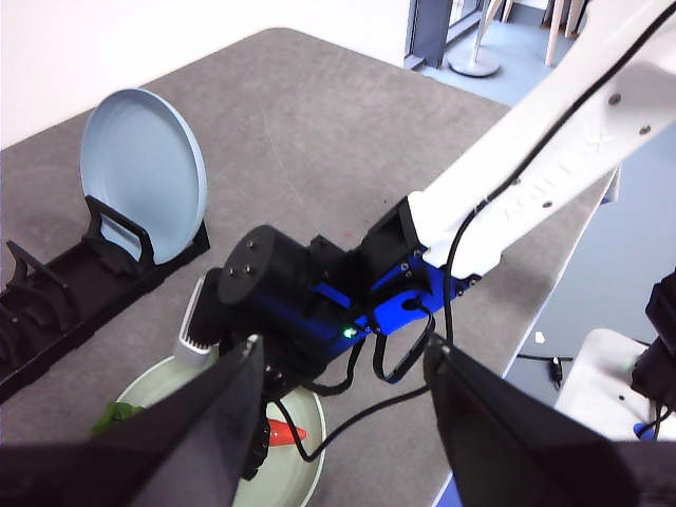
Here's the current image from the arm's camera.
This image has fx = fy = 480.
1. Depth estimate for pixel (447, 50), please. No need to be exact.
271 centimetres
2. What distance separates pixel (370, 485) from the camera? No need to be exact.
43 centimetres
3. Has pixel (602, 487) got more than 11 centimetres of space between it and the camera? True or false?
false
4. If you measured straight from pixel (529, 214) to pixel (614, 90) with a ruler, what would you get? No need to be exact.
8 centimetres
